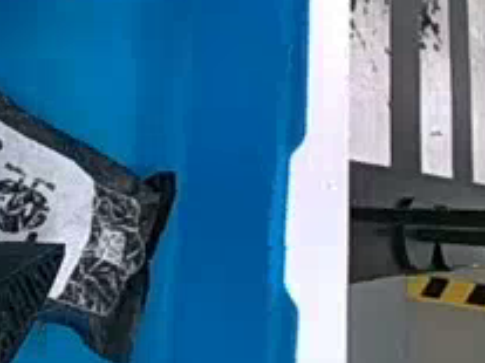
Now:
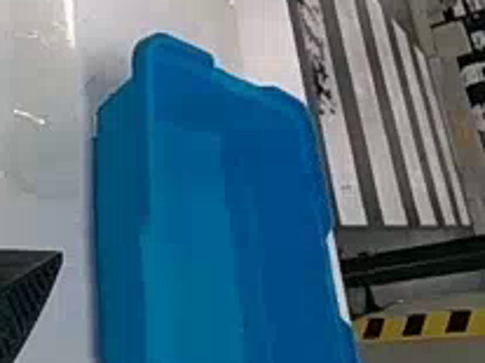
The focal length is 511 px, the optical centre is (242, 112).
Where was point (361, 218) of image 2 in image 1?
[447, 170]
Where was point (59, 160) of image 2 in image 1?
out of view
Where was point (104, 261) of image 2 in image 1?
out of view
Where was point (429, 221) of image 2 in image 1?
out of view
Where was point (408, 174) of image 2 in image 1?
out of view
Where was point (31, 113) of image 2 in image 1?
out of view
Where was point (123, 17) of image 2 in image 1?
out of view
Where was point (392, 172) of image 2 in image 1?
out of view
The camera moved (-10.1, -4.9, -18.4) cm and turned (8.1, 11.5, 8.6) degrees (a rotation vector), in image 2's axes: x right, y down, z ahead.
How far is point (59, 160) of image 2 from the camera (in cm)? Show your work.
In image 1: out of view, so can't triangulate
Estimated depth: about 32.1 cm
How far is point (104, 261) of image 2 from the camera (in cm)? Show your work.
In image 1: out of view, so can't triangulate
Estimated depth: about 30.1 cm
